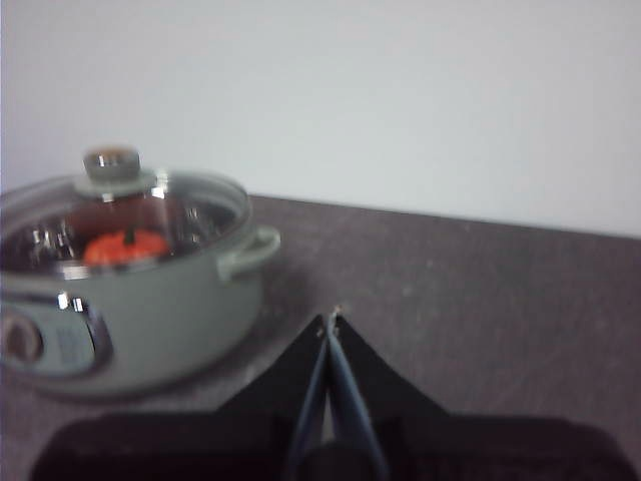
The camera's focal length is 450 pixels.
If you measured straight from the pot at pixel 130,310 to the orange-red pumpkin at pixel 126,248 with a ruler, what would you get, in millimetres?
111 millimetres

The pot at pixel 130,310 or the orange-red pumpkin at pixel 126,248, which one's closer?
The pot

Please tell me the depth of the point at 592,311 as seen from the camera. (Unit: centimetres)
51.8 centimetres

